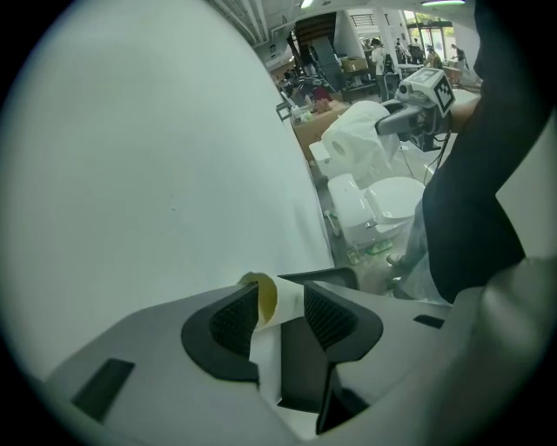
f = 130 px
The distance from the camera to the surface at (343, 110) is 142.4 centimeters.
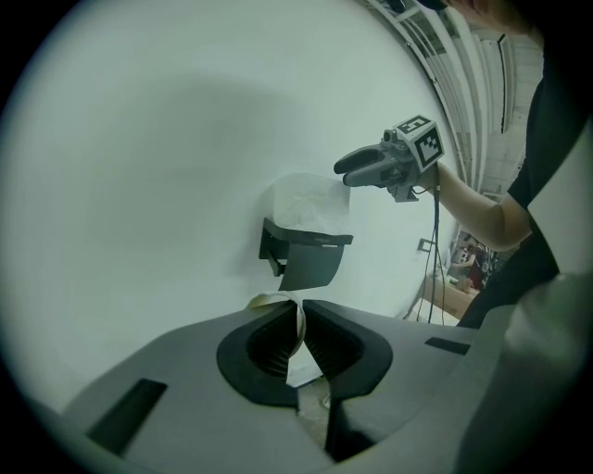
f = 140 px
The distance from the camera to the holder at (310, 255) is 26.2 centimeters.
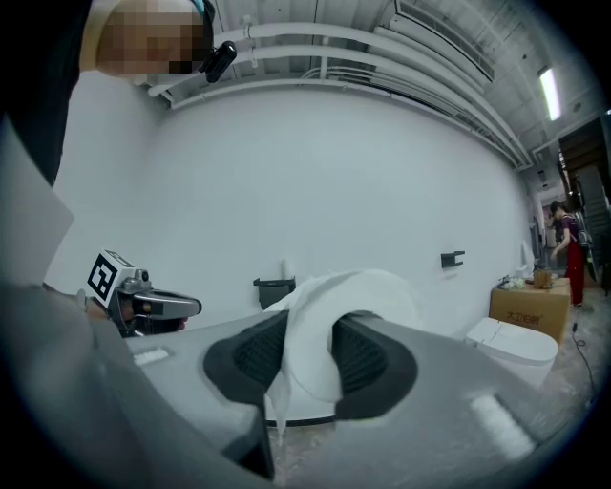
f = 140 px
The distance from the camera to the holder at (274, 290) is 61.0 centimeters.
